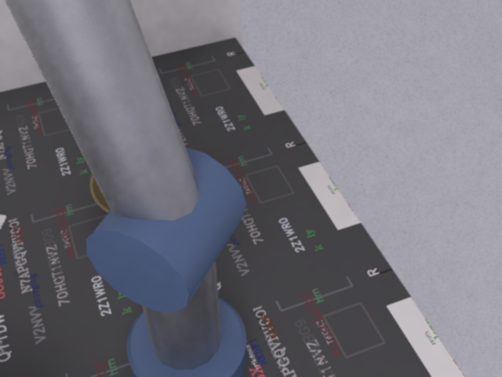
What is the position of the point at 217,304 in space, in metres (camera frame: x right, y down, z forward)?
(-0.028, 0.097, 0.545)

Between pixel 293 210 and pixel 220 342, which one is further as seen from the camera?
pixel 293 210

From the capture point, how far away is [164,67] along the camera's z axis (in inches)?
36.71

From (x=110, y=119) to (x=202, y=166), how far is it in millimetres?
102

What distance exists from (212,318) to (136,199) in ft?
0.53

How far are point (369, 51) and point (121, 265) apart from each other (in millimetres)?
2278

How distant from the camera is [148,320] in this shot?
53.3 cm

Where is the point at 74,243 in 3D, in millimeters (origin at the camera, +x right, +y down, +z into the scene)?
(-192, 60, 711)

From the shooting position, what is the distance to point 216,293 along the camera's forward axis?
0.53 meters

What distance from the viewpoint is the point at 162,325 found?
520mm

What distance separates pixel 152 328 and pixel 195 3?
1.754ft

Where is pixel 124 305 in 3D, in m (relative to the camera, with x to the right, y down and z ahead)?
(-0.127, 0.118, 0.655)

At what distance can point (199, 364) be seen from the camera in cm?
56.7

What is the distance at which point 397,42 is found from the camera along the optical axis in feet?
8.60

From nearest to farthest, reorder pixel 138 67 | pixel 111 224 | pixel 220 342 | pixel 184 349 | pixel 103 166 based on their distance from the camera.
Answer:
pixel 138 67
pixel 103 166
pixel 111 224
pixel 184 349
pixel 220 342

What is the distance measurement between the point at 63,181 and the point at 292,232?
0.28 m

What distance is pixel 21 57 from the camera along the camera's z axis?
87.4 cm

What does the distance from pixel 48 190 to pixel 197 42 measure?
0.33 metres

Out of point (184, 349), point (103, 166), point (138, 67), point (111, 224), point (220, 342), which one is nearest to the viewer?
point (138, 67)

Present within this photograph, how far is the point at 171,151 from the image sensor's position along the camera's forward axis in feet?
1.36

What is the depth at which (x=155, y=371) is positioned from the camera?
0.57 m

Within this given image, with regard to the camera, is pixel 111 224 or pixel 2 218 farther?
pixel 2 218

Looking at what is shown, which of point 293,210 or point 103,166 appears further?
point 293,210
